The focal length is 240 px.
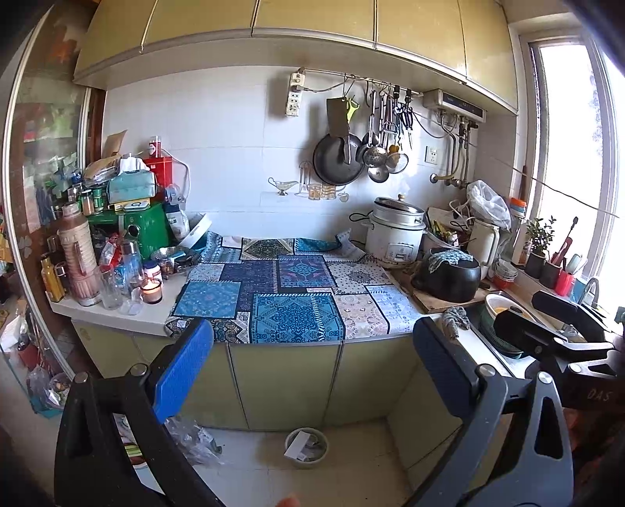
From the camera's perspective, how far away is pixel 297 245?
1.088m

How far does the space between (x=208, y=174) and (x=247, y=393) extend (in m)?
0.883

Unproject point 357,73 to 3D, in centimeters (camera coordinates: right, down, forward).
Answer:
(18.2, -74.4, 78.6)

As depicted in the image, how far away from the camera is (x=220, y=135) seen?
0.869m

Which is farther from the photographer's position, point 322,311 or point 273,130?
point 273,130

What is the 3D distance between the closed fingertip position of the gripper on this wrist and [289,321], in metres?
0.524

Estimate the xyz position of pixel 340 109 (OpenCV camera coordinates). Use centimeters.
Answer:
(10.6, -56.4, 82.8)

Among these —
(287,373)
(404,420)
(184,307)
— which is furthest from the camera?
(404,420)

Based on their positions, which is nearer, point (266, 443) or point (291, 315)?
point (291, 315)

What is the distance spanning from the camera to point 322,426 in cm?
90.3

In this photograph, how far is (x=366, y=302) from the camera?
73.9cm

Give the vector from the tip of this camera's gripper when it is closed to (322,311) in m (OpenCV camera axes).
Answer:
(0.026, 0.137, 0.552)

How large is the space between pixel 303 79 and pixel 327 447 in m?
1.480

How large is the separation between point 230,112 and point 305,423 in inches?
54.13

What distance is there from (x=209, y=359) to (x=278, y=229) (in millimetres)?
635

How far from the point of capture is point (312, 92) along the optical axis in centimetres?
84.8

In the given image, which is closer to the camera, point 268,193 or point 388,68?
point 388,68

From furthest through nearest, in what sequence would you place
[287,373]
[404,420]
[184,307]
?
1. [404,420]
2. [287,373]
3. [184,307]

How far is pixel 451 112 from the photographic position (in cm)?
86.6

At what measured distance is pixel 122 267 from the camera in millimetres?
579

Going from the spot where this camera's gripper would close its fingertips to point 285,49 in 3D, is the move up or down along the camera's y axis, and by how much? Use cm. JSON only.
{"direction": "up", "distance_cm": 73.0}

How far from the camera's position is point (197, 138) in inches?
33.68

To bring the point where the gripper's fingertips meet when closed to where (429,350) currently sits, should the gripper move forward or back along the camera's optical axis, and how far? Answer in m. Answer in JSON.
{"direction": "back", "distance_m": 0.038}

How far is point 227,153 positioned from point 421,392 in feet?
4.078

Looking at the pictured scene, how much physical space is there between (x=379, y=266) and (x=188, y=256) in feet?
2.508

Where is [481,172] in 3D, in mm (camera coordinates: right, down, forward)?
(920, -434, 1029)

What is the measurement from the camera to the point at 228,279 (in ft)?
2.614
